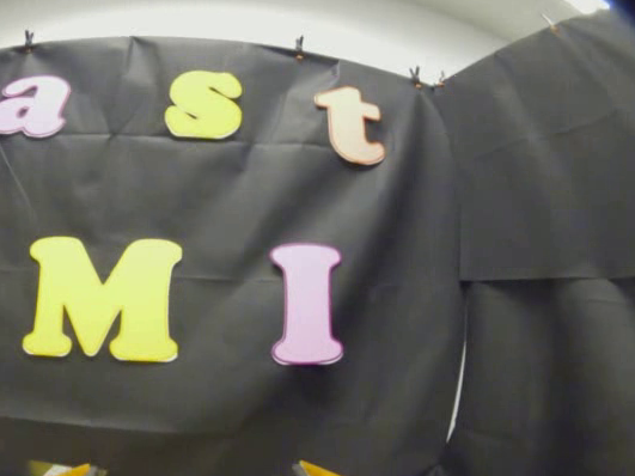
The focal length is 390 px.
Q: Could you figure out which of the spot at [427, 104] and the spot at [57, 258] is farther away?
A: The farther one is the spot at [427, 104].
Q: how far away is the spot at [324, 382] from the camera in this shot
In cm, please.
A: The camera is 78 centimetres from the spot at [324, 382].
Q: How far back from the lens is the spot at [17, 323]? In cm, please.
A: I'd say 59 centimetres.
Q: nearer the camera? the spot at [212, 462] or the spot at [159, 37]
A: The spot at [212, 462] is closer.
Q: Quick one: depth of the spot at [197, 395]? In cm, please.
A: Maybe 68 centimetres.
